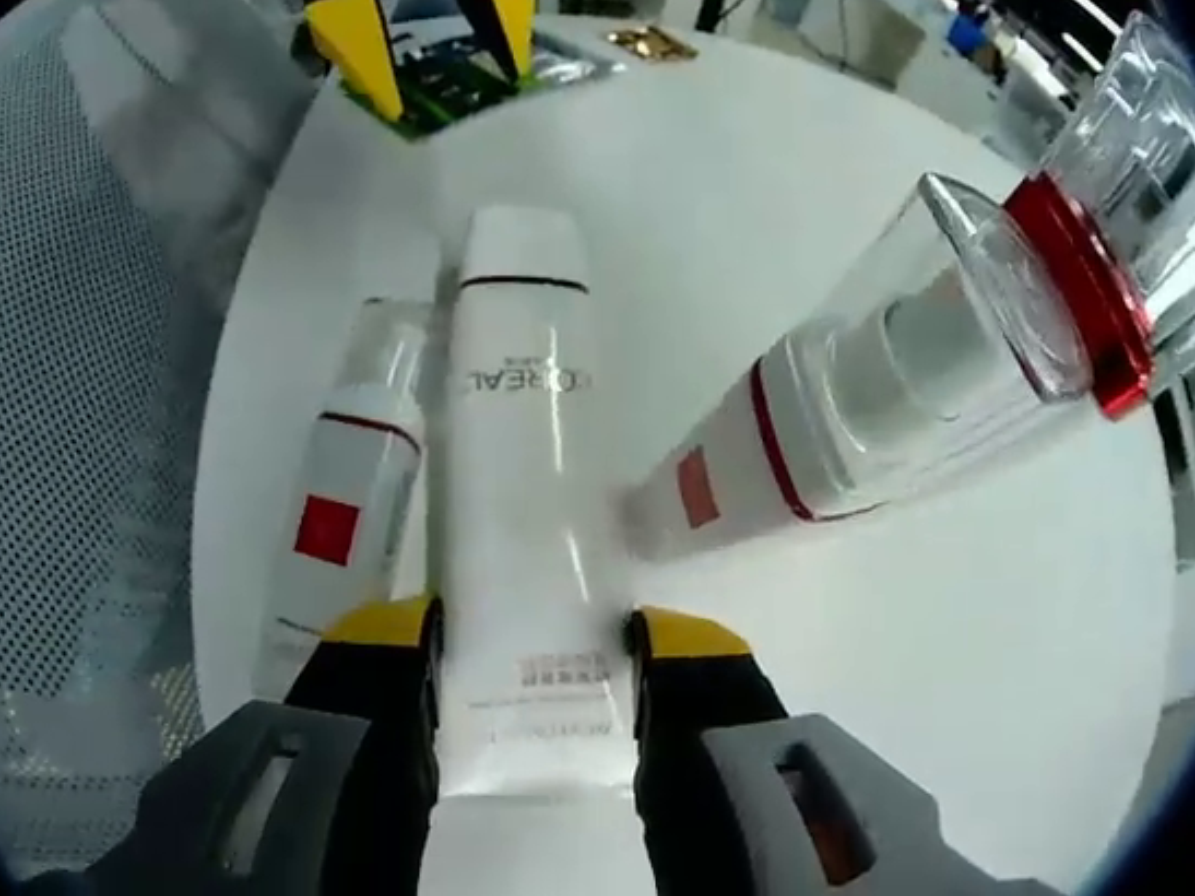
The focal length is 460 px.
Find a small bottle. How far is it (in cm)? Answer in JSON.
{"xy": [536, 678], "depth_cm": 9.5}
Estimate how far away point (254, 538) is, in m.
0.12
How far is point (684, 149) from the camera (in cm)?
21.9
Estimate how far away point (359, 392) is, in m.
0.12
